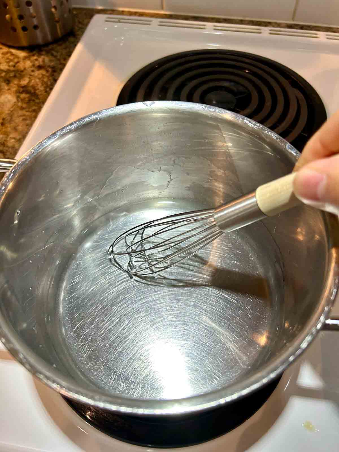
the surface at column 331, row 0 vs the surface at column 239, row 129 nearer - The surface at column 239, row 129
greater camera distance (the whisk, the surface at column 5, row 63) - The surface at column 5, row 63
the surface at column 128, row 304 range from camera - 436 mm
